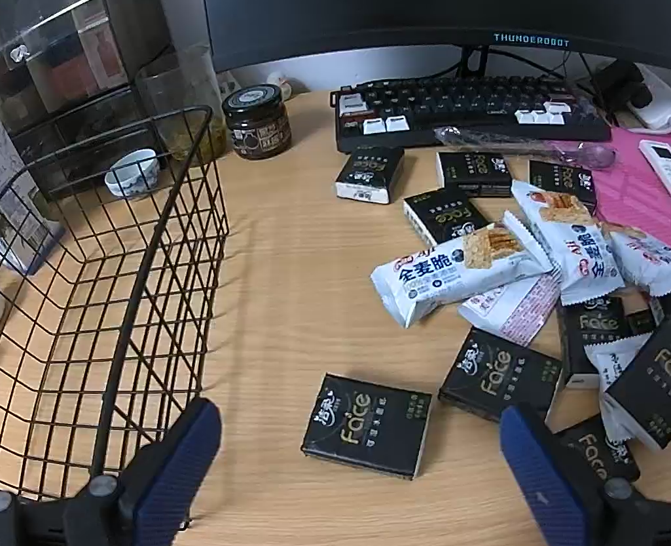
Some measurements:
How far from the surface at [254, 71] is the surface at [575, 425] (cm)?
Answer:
53.8 centimetres
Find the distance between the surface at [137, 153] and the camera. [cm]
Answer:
41.2 centimetres
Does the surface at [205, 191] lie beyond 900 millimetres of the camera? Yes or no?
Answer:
no
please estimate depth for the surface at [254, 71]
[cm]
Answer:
49.9 centimetres
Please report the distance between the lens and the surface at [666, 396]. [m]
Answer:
0.150 metres
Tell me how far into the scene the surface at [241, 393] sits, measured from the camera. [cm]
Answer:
24.5 centimetres
